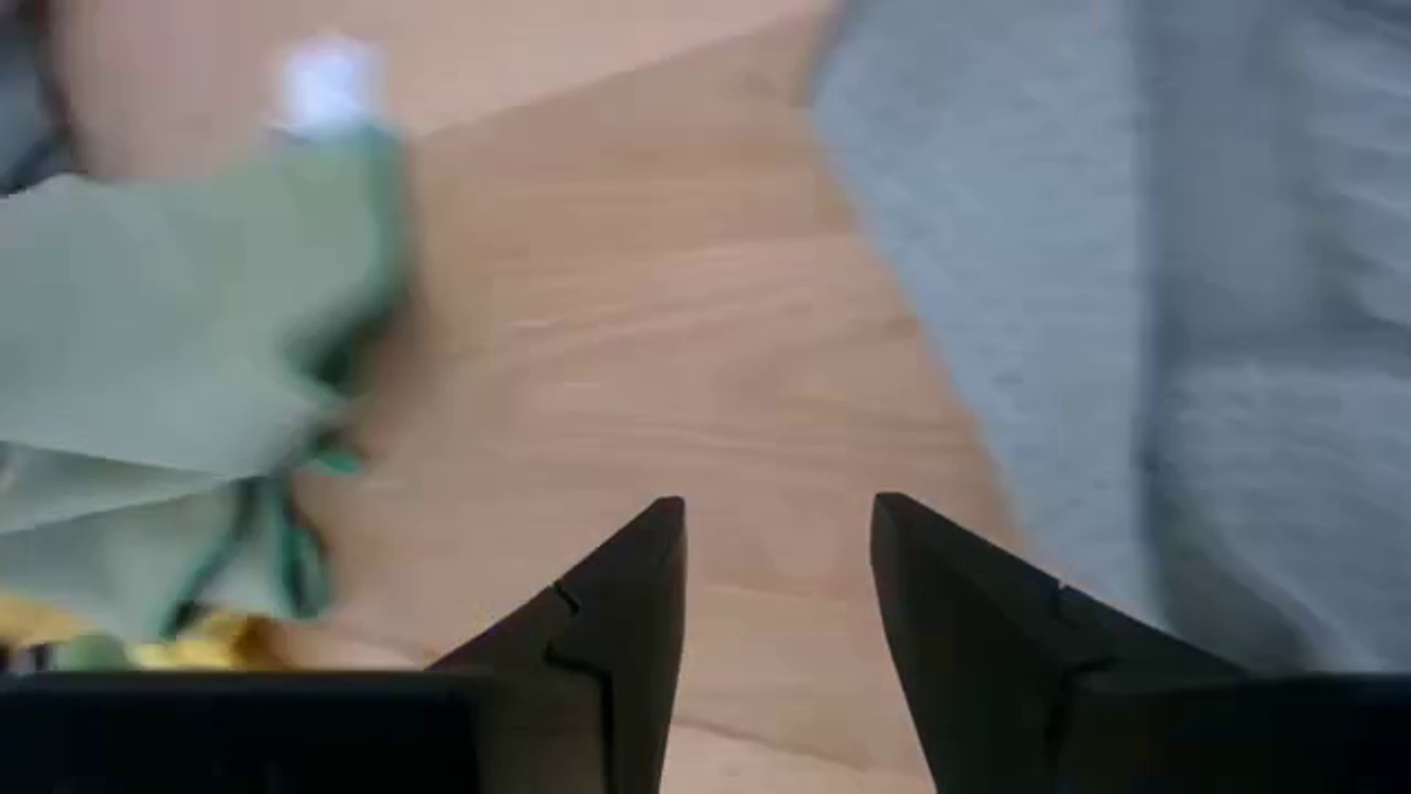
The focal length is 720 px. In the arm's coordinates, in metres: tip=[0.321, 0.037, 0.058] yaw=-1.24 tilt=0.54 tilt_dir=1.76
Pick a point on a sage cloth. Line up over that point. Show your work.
Sage cloth: pixel (192, 290)
Spot straight below the gripper: (910, 404)
Offset right in the image ~ -0.254 m
Offset up in the image ~ 0.015 m
Image right, in the arm's axes = (cos(yaw), sin(yaw)) = (cos(-1.24), sin(-1.24)) = (0.325, -0.946)
Image up, in the arm's axes = (-sin(yaw), cos(yaw)) = (0.946, 0.325)
Move = offset right * image right + offset up * image up = -0.254 * (0.325, -0.946) + 0.015 * (0.946, 0.325) = (-0.068, 0.245) m
Goal = tip + move = (0.321, 0.037) + (-0.068, 0.245) = (0.253, 0.282) m
Distance to move = sqrt((-0.068)**2 + 0.245**2) = 0.254 m
Already lined up (within 0.02 m)? 0.254 >= 0.02, so no
